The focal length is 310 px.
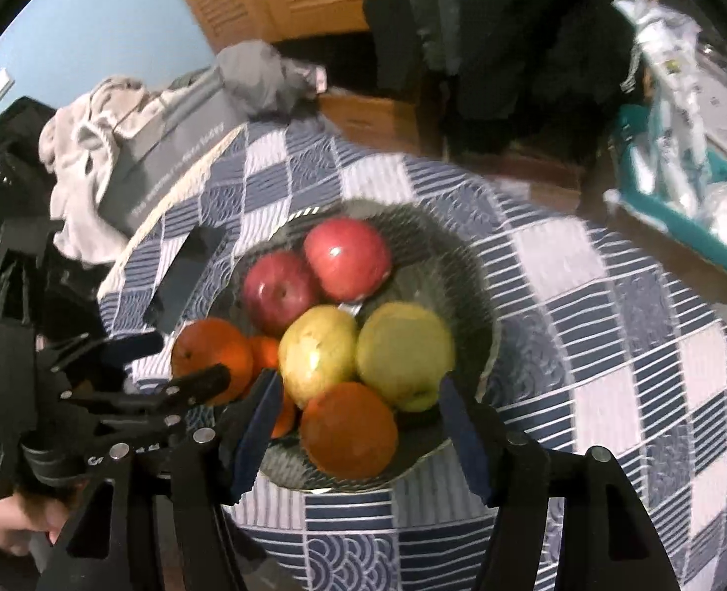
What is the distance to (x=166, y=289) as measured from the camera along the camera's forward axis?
341mm

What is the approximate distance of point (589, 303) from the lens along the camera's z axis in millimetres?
203

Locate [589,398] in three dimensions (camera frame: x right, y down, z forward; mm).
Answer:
(171, 77, 176)

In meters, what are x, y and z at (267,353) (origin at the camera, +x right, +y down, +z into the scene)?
(-0.075, 0.045, 0.229)

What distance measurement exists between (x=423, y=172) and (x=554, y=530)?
1.175ft

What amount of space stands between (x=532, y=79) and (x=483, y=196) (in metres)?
0.354

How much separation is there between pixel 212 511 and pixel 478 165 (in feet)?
2.447

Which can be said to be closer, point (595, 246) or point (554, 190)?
point (595, 246)

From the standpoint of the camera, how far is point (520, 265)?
0.781 feet

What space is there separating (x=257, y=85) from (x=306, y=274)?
2.046ft

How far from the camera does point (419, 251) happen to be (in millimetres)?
279

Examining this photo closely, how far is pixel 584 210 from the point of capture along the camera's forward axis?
0.476 metres

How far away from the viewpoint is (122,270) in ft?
1.233

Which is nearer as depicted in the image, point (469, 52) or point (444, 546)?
point (444, 546)

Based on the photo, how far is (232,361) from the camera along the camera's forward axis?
0.643ft

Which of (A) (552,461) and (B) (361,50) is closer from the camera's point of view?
(A) (552,461)

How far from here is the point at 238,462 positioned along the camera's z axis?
0.067 m

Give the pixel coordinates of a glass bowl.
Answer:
(477,296)
